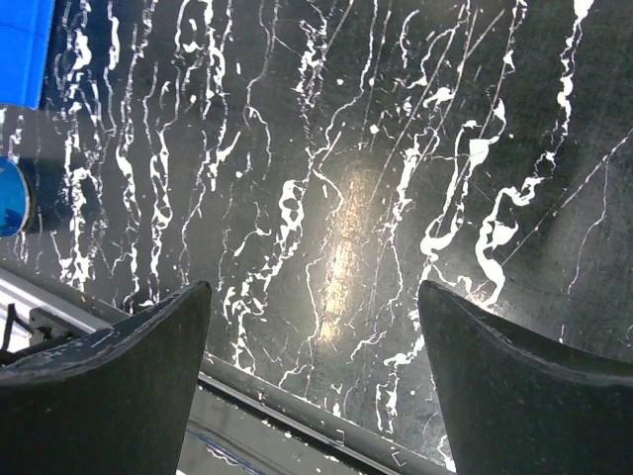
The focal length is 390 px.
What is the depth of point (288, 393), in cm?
38.5
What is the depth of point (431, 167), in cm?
29.0
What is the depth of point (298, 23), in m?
0.32
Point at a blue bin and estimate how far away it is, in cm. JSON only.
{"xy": [25, 25], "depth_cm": 42.5}
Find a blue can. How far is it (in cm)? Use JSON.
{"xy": [14, 188], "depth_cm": 49.9}
